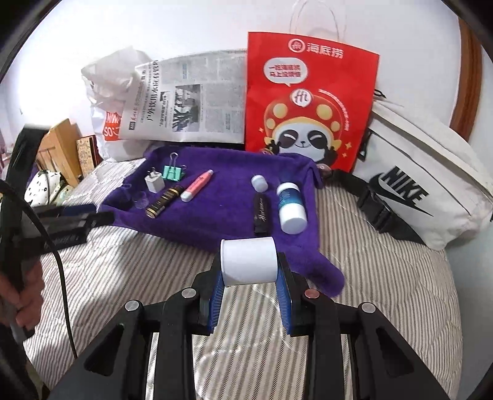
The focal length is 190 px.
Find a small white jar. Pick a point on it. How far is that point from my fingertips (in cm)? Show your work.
Where the fingertips would meet: pixel (252, 260), depth ≈ 12.9 cm
Small white jar: pixel (293, 220), depth ≈ 24.0 cm
Ahead = object depth - fingertip depth = 24.0 - 12.9 = 11.1 cm
Right of the fingertips ≈ 5.4 cm
Down from the fingertips ≈ -2.2 cm
Straight-line distance = √(ahead² + right² + down²) = √(11.1² + 5.4² + (-2.2)²) = 12.5 cm
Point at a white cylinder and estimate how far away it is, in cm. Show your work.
Pixel: (247, 260)
Opposite edges: (221, 263), (276, 259)
Apparent size = √((276 - 221)² + (263 - 259)²) = 55 px
Physical size ≈ 3.1 cm
Distance from the camera = focal length · physical size / apparent size = 190 · 3.1 / 55 = 10.7 cm
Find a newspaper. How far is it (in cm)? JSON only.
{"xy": [187, 98], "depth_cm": 32.7}
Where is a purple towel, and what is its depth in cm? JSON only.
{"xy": [219, 213], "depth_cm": 28.7}
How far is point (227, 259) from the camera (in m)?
0.101
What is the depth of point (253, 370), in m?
0.138
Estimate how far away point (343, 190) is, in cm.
34.5
